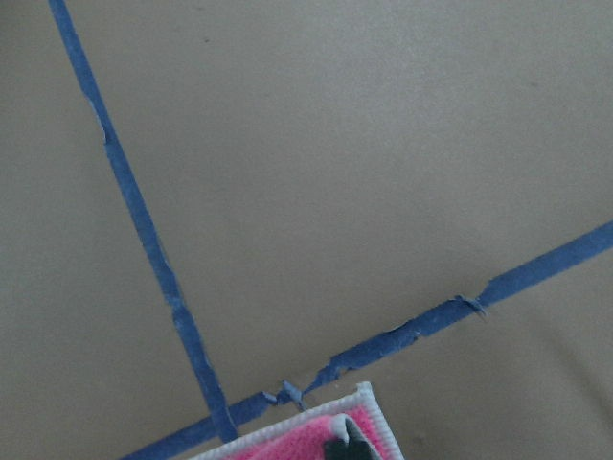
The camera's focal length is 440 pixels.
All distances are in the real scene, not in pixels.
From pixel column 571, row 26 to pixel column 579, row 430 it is eighteen centimetres.
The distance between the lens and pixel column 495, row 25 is twenty-two centimetres.
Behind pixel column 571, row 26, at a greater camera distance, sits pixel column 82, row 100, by five centimetres.
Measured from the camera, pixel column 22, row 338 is twenty-five centimetres away.
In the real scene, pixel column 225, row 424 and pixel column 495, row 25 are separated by twenty-four centimetres, point to point.
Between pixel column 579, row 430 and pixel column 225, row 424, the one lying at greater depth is pixel column 225, row 424.
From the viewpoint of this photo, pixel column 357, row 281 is twenty-one centimetres away.
